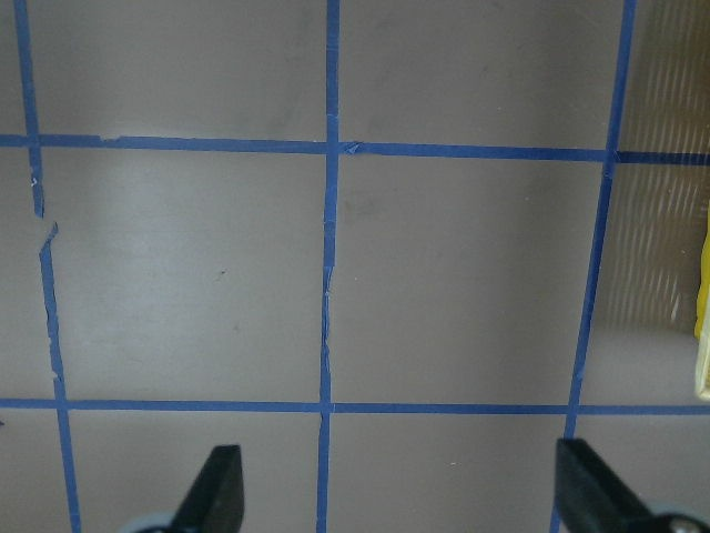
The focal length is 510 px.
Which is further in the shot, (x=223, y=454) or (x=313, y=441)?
(x=313, y=441)

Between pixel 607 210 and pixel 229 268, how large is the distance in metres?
0.337

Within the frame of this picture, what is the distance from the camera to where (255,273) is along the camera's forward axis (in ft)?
1.491

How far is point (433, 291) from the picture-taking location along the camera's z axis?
1.522 ft

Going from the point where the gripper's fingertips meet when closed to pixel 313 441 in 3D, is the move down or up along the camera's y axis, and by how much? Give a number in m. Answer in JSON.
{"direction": "down", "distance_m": 0.112}

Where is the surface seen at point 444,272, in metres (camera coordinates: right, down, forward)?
(0.074, 0.009, 0.460)

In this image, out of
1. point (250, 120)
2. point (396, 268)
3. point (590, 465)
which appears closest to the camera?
point (590, 465)

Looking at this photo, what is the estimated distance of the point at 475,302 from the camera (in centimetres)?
46.8

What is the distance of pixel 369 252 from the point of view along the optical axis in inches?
17.85

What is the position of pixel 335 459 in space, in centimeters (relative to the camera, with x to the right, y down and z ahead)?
(-2.6, 19.2, 50.2)

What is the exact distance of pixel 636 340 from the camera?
18.98 inches

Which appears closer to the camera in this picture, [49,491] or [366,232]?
[366,232]

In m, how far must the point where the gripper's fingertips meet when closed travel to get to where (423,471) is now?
0.381

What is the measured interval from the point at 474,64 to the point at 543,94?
63mm

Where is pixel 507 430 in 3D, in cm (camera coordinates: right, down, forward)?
(14.2, 16.3, 50.0)

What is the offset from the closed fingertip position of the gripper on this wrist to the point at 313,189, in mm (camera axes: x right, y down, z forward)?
(-52, -123, 279)

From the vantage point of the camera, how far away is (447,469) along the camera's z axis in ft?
1.668

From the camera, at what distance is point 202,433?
0.490m

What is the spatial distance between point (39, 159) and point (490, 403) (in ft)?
1.495

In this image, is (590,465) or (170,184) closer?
(590,465)

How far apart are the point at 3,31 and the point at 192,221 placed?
0.205m

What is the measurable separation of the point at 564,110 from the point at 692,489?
16.19 inches

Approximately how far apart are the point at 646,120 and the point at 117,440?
56.0 centimetres

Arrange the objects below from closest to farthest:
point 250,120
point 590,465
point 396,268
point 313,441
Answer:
point 590,465 → point 250,120 → point 396,268 → point 313,441

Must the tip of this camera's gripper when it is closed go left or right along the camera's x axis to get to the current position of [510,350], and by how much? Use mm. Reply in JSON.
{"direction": "right", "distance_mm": 129}

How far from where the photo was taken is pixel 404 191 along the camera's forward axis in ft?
1.449

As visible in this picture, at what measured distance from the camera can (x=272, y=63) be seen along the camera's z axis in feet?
1.357
